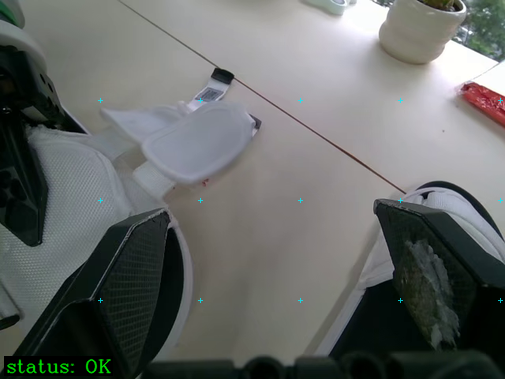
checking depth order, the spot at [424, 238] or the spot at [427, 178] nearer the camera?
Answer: The spot at [424, 238].
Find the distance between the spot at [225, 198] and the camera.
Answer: Around 9.7 in.
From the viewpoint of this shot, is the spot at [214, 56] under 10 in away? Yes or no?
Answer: No.
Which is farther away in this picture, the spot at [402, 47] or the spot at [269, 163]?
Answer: The spot at [402, 47].
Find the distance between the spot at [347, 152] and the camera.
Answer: Around 11.8 in.
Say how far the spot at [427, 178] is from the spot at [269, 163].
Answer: Around 6.1 in.
